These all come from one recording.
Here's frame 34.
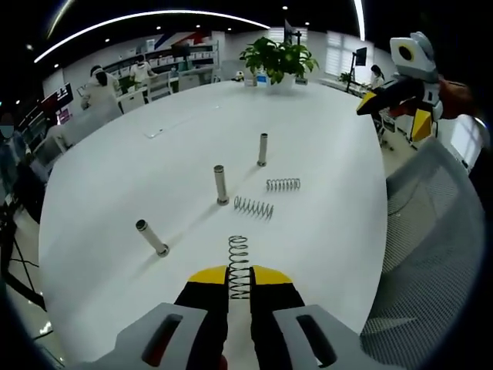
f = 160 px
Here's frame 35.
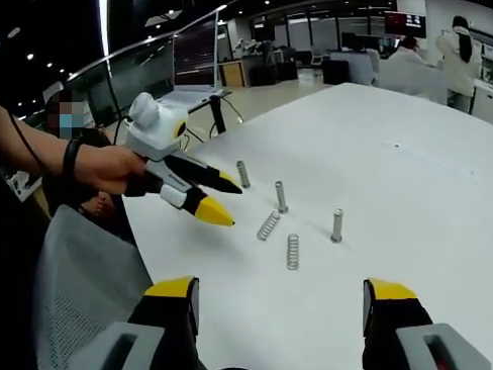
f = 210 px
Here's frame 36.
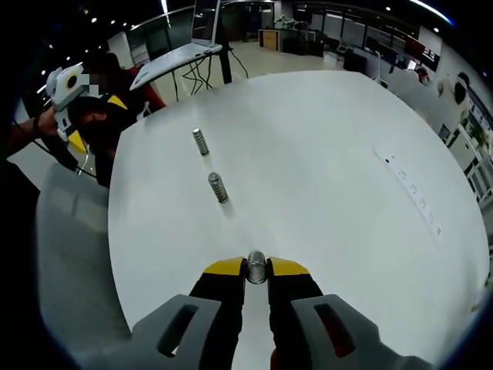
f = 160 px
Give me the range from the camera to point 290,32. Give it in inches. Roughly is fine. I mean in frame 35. About 179 inches
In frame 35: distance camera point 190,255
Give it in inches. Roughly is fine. About 13 inches
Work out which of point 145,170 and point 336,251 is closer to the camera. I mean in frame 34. Point 336,251
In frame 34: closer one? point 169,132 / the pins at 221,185 The pins at 221,185
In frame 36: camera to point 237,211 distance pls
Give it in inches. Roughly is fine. About 9 inches
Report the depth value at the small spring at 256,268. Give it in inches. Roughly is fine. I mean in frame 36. About 4 inches
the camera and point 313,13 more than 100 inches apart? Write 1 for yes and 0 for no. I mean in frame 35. 1
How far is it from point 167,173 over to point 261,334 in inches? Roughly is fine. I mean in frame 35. About 9 inches
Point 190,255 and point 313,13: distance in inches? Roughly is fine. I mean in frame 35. About 243 inches
